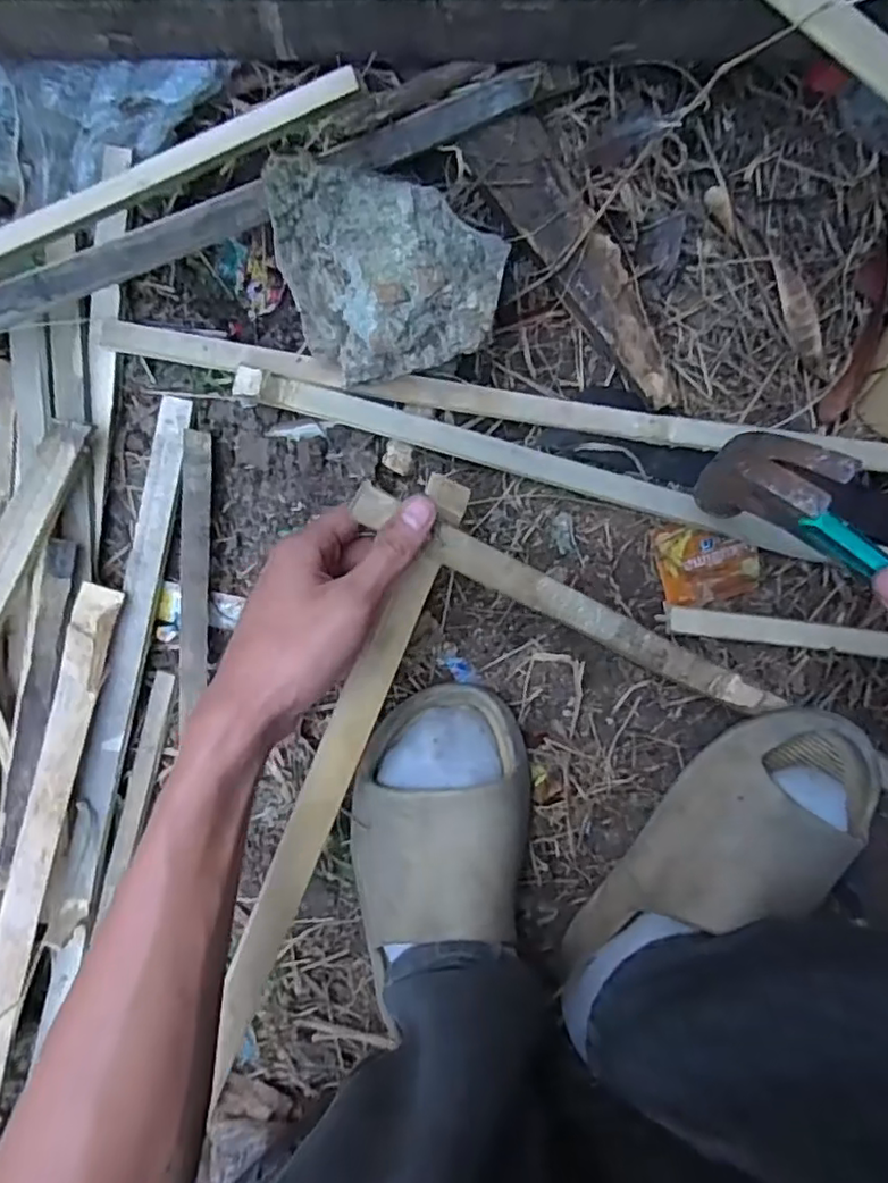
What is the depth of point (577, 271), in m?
0.399
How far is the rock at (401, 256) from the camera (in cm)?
36.5
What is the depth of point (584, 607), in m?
0.382
